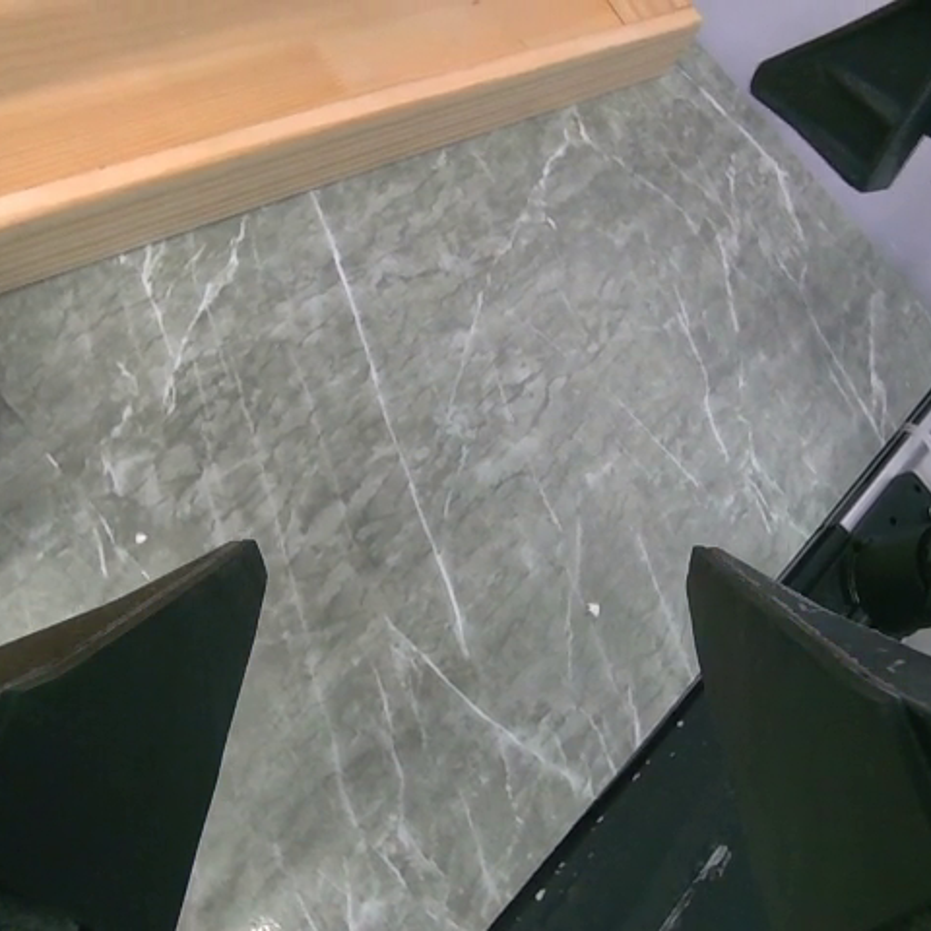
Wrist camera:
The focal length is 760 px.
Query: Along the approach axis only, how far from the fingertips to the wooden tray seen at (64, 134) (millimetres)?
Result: about 318 millimetres
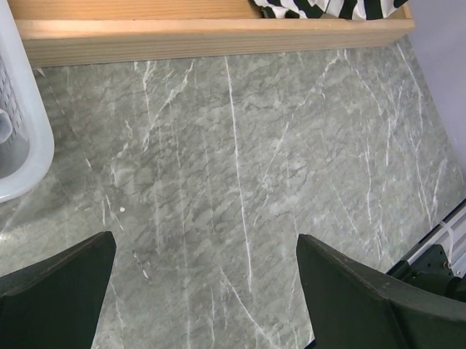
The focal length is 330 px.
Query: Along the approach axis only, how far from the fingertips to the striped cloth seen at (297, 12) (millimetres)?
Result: about 354 millimetres
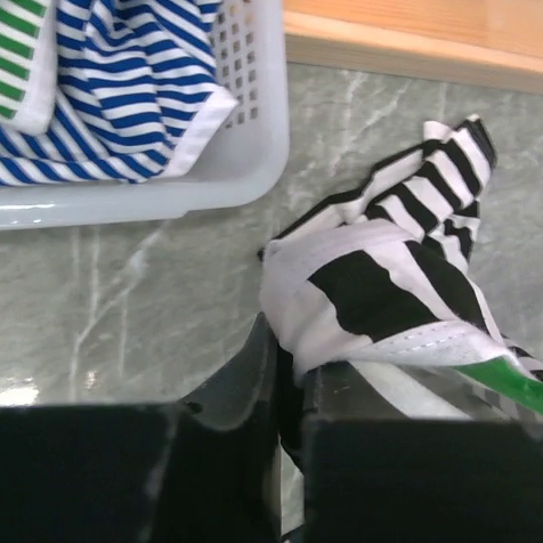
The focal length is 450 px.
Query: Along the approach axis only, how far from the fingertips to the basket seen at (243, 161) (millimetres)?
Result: about 132 millimetres
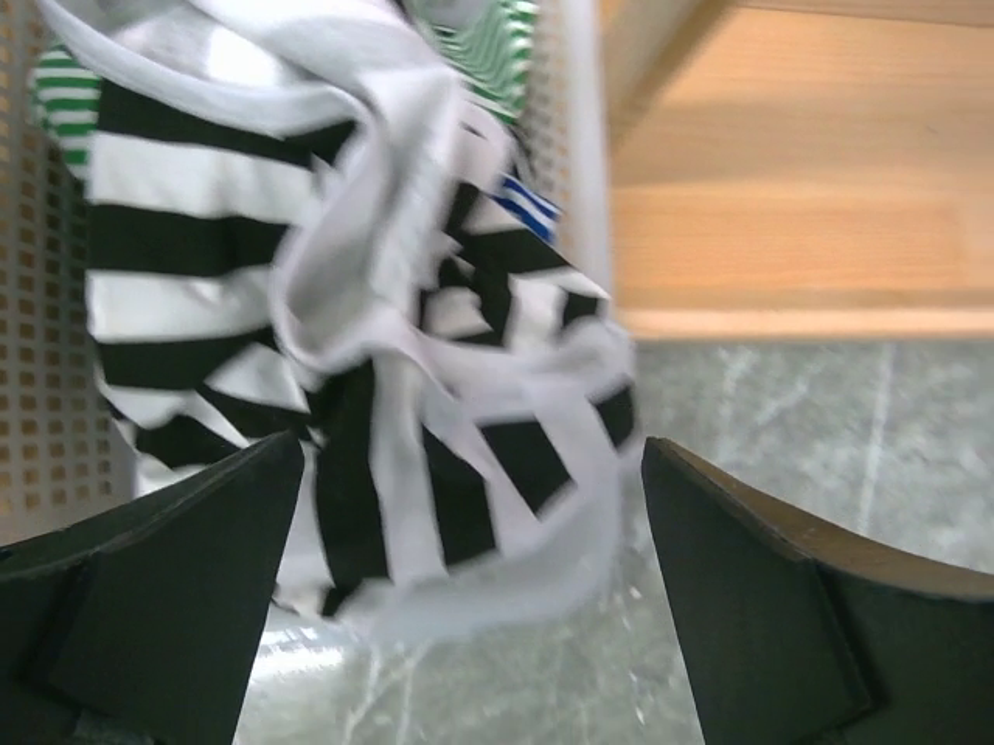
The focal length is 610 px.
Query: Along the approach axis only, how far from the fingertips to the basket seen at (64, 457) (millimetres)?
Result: about 59 millimetres
